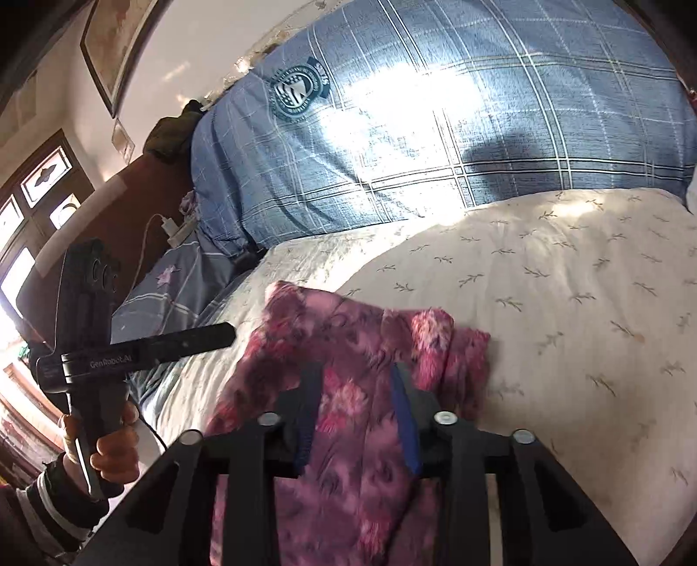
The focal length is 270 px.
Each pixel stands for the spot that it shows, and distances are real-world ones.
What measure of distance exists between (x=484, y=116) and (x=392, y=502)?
404mm

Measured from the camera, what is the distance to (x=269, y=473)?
2.35 inches

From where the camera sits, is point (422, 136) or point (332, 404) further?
point (422, 136)

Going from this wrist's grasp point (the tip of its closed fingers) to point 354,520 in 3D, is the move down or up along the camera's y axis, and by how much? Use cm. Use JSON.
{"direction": "down", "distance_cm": 7.9}

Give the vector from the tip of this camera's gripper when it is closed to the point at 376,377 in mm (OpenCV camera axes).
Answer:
(13, 12, 28)

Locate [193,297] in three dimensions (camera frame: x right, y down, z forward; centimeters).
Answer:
(-39.4, 0.1, 58.5)

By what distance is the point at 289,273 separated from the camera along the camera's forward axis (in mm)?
425

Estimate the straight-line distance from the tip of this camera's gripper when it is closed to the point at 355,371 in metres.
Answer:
0.038

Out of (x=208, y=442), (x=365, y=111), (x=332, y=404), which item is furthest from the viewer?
(x=365, y=111)

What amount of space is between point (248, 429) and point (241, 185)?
60.7 centimetres

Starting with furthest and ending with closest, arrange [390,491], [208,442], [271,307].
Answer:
[271,307], [390,491], [208,442]

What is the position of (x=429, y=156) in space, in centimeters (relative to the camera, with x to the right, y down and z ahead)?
(10.9, -19.7, 33.2)

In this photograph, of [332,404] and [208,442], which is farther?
[332,404]

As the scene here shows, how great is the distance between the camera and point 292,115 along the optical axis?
401 mm

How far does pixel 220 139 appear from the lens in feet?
1.722

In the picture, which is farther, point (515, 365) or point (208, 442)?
point (515, 365)

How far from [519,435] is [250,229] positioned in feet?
2.109

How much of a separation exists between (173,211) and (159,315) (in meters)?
0.408

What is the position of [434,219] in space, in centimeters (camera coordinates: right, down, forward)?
(11.3, -10.7, 35.0)

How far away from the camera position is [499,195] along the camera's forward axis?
30.6 centimetres

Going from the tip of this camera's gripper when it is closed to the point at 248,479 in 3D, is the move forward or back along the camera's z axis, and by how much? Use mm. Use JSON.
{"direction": "back", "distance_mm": 77}

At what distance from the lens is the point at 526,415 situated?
0.117 meters

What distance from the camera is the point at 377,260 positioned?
32.2cm

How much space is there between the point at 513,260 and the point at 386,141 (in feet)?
0.863

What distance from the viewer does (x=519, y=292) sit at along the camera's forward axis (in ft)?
0.589

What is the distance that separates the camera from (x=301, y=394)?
93 mm

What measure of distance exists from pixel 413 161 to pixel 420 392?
349 mm
